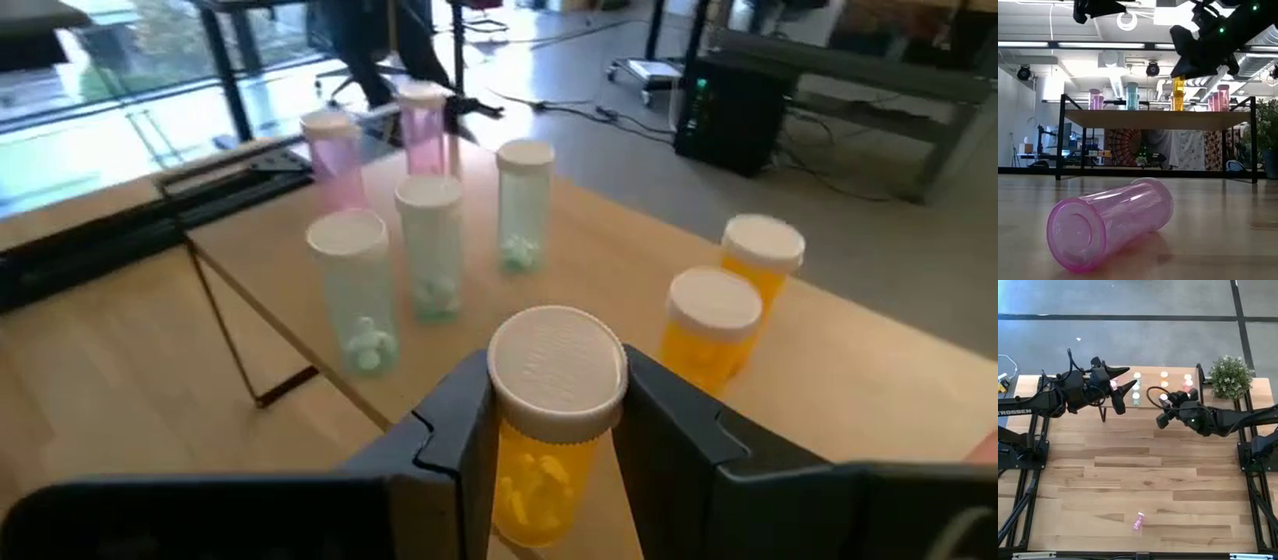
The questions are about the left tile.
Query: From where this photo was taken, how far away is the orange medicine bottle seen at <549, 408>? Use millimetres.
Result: 86 mm.
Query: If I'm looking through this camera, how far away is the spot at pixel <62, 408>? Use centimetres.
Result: 35.9 cm.
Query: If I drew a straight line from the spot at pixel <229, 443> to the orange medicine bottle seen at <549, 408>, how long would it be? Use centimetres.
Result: Estimated: 33.5 cm.
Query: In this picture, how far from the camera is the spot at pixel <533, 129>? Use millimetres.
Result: That's 2903 mm.
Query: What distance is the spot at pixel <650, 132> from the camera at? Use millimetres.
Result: 2918 mm from the camera.
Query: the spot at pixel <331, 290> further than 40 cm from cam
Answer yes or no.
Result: No
